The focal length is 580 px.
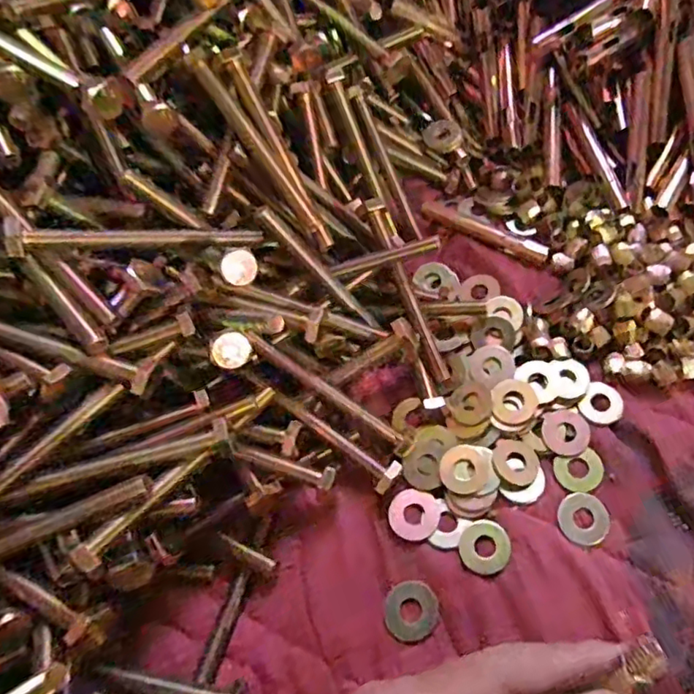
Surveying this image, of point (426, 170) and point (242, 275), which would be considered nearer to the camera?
point (242, 275)

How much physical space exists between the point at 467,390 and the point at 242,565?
0.139 m

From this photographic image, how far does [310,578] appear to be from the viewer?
0.278 meters

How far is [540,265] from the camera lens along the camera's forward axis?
13.17 inches

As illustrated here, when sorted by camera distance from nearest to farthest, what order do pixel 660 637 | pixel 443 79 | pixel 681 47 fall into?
pixel 660 637, pixel 681 47, pixel 443 79

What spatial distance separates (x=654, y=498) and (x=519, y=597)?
0.082 meters

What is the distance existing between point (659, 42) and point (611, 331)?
17.9 centimetres

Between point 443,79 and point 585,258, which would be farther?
point 443,79

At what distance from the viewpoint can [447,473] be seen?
0.285m

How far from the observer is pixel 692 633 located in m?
0.238

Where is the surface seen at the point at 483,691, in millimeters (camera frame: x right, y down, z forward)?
(44, 110, 181)

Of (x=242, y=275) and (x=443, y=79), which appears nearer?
(x=242, y=275)

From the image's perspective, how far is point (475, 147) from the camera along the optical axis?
0.372 meters

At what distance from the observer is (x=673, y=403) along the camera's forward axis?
28.9 centimetres

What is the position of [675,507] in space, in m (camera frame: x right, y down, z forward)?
(0.161, 0.079, 0.263)

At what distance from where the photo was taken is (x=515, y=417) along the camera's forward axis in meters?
0.293

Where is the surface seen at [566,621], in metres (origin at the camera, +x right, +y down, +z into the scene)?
(0.099, 0.124, 0.250)

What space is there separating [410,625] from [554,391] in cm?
13.5

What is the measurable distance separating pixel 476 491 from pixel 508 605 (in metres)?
0.053

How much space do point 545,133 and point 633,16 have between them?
0.267ft

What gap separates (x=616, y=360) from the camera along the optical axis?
298mm

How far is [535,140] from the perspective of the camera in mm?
360

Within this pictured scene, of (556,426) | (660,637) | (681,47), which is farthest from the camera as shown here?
(681,47)
